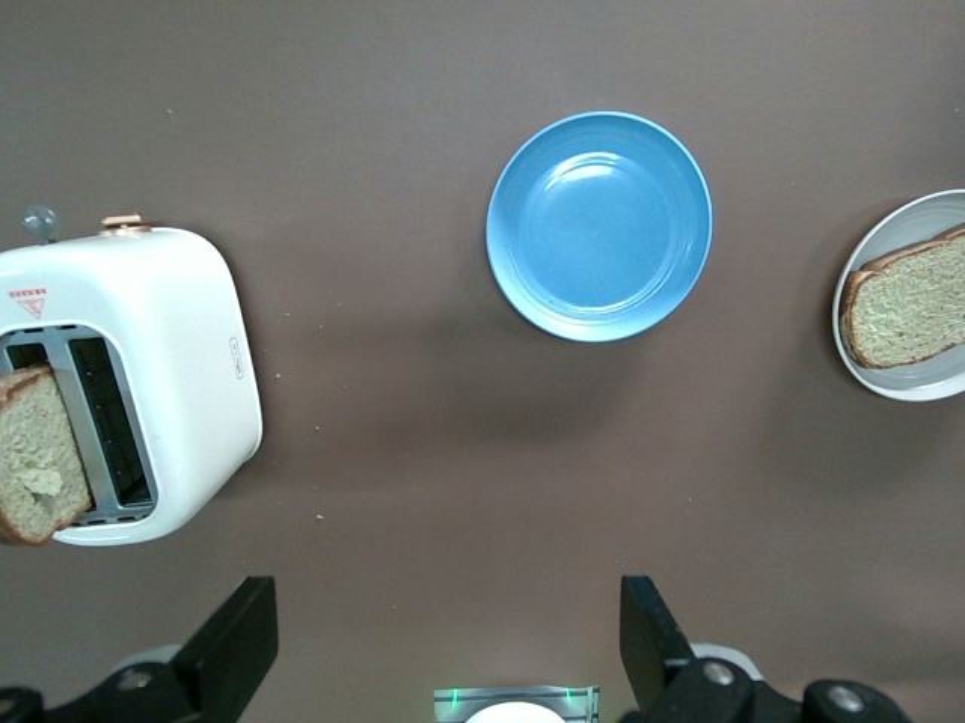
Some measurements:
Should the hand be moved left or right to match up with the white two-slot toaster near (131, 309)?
left
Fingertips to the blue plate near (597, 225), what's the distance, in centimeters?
~42.6 centimeters
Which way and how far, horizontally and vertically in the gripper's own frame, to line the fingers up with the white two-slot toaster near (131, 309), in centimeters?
22.9 centimeters left, 8.1 centimeters up
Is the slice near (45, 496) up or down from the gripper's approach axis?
down
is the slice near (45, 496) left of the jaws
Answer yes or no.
yes
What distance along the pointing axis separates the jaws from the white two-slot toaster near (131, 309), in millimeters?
~232 millimeters
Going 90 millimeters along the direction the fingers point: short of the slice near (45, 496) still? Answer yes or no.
yes
